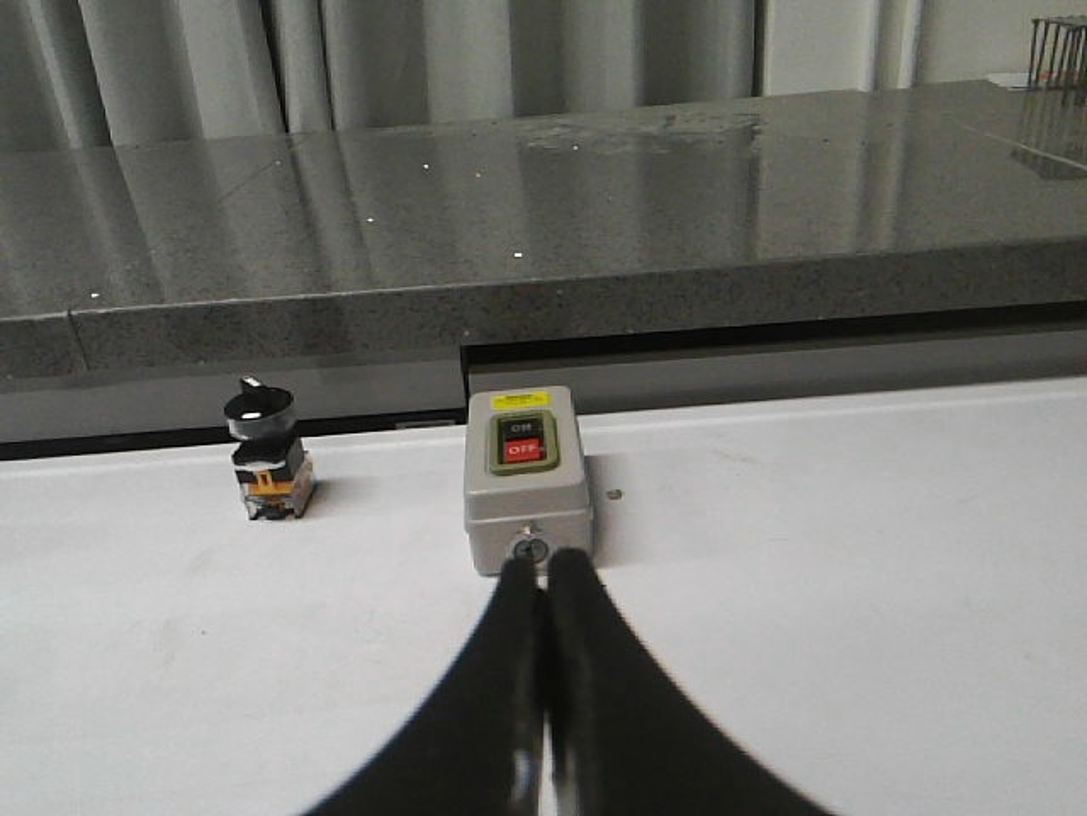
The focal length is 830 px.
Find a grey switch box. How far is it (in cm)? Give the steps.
Location: (529, 478)
Edge pixels: (464, 487), (587, 470)
Apparent span = √((587 - 464)² + (487 - 470)²) = 124 px
True span ≈ 5.7 cm
Depth = focal length · true span / apparent span = 830 · 5.7 / 124 = 38.2 cm
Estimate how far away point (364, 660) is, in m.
0.357
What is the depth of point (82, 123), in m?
1.022
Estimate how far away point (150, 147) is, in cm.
101.8
